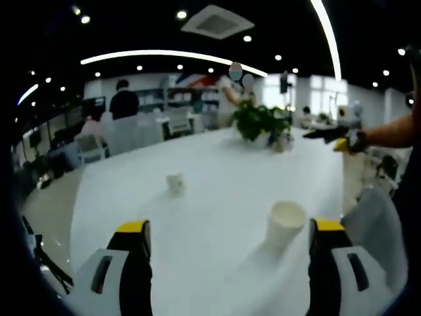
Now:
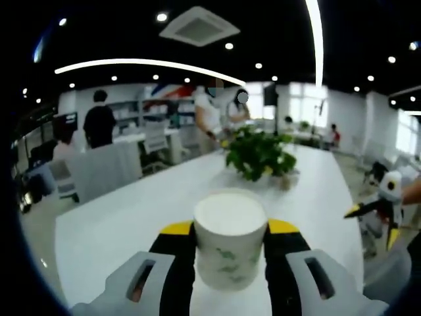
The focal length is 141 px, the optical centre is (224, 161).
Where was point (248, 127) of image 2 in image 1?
[249, 100]
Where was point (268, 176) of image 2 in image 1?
[265, 140]
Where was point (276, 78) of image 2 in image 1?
[297, 70]
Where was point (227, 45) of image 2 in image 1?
[245, 38]
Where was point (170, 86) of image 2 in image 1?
[194, 76]
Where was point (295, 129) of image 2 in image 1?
[313, 120]
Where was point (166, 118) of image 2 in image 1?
[190, 105]
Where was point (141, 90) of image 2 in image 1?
[166, 79]
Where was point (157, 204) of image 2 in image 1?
[174, 153]
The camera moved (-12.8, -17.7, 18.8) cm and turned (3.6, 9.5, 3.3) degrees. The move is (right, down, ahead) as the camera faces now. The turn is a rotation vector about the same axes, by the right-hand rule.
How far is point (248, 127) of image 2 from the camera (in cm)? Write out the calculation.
Match in image 1: (249, 100)
Lens distortion: too large to triangulate
Depth ≈ 72.2 cm
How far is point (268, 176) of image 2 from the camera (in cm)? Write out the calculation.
Match in image 1: (265, 140)
Lens distortion: small
Corrected for the turn = (265, 140) rotated by (-3.6, -9.5, -3.3) degrees = (239, 148)
Disparity in x = 239 − 268 = -29 px
Pixels from centre = 239 − 224 = 15 px
Depth = (focal length × move right − pixels from centre × move ahead) ÷ disparity = (141 × (-12.8) − 15 × 18.8) ÷ (-29) = (-1804.8 − 282) ÷ (-29) = -2086.8 ÷ (-29) = 72.0 cm
